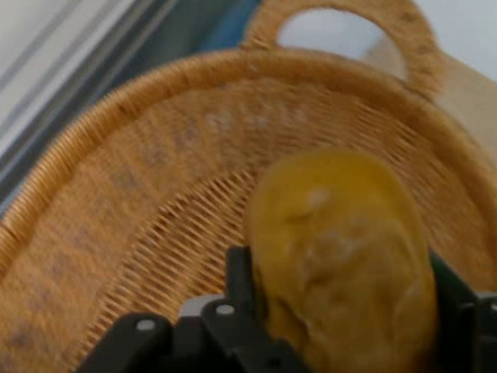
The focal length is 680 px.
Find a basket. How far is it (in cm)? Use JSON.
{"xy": [127, 234], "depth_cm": 42.6}
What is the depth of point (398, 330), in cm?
14.7
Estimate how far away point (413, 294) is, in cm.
15.0
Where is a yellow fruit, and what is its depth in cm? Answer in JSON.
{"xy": [339, 268], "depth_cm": 14.8}
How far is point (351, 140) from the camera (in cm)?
40.5
